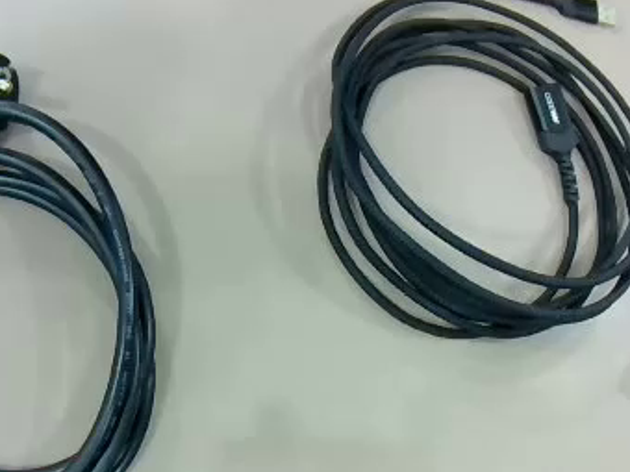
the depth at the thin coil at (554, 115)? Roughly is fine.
~0.29 meters
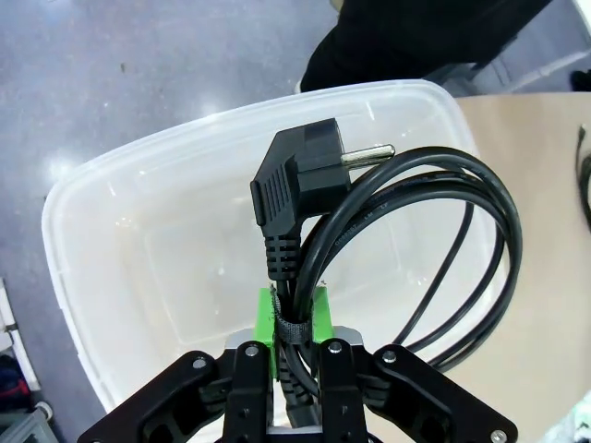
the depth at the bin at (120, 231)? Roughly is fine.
~0.29 meters
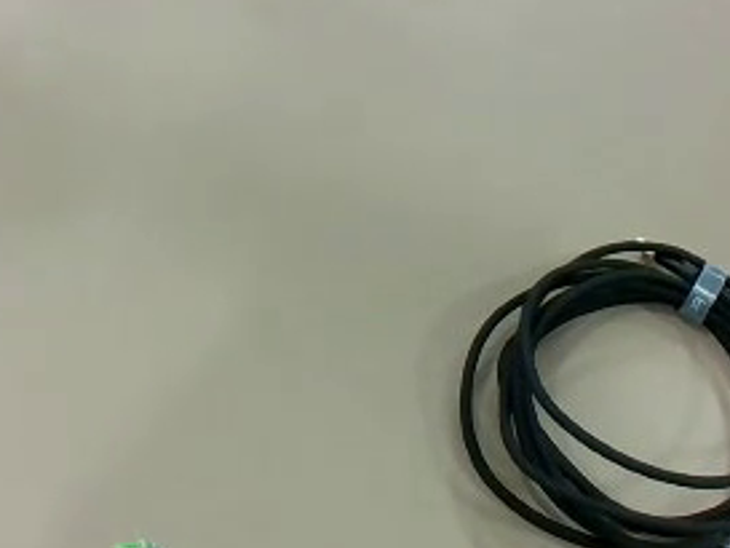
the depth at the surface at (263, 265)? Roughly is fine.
~0.39 meters
